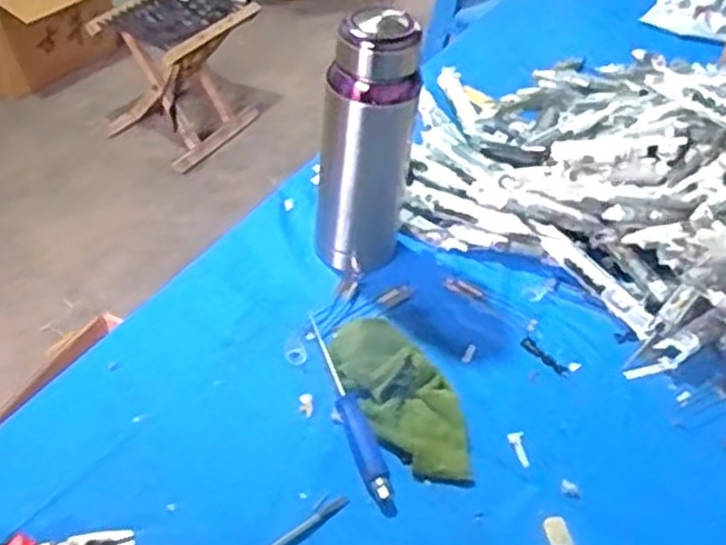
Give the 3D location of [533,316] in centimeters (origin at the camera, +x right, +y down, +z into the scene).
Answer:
(15.5, 4.0, 76.2)

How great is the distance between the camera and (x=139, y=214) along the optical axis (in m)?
1.75

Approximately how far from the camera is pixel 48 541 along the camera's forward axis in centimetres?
54.9

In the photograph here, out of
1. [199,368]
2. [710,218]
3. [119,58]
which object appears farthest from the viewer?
[119,58]

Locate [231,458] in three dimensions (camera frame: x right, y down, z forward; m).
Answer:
(-0.099, 0.140, 0.614)

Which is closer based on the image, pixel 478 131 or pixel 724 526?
pixel 724 526

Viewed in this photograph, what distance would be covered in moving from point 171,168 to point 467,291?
4.040 feet

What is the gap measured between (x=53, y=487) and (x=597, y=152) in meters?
0.57

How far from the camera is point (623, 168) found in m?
0.79

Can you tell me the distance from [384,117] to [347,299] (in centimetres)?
16.9

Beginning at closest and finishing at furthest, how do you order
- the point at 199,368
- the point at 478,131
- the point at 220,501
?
the point at 220,501 < the point at 199,368 < the point at 478,131

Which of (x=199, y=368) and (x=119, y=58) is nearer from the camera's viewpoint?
(x=199, y=368)

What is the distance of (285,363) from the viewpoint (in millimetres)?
690

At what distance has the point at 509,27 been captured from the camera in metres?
1.24

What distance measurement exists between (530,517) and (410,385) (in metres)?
0.13

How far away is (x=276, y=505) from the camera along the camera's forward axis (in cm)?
58.7

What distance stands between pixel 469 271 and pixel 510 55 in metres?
0.51

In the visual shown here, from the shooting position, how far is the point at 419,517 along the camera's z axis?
593 mm

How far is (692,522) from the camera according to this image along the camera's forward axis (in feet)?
2.03

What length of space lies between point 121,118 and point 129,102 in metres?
0.05

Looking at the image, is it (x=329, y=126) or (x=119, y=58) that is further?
(x=119, y=58)

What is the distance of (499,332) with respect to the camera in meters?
0.75

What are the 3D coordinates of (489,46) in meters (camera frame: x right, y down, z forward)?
(0.183, -0.328, 1.193)
